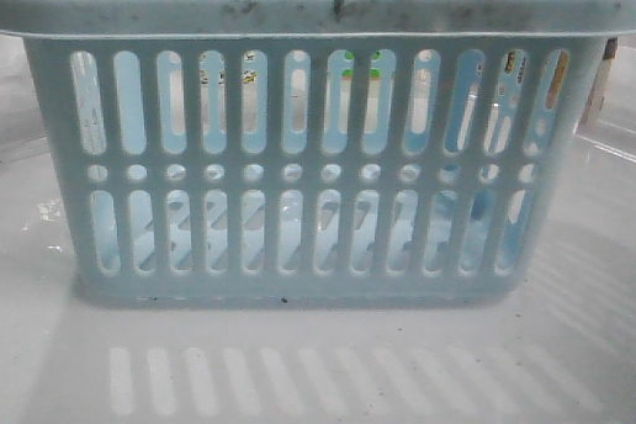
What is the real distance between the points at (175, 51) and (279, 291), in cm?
14.5
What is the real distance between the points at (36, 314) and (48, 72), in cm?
14.5
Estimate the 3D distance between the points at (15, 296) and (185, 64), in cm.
18.5
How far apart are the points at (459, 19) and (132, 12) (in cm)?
13.0
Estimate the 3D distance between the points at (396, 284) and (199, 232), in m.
0.11
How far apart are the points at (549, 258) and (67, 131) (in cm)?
30.1
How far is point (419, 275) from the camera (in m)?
0.33
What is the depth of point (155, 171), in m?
0.29
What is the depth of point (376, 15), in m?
0.24
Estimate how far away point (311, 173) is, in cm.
29.5
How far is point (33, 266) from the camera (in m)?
0.38
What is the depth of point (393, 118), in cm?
28.0
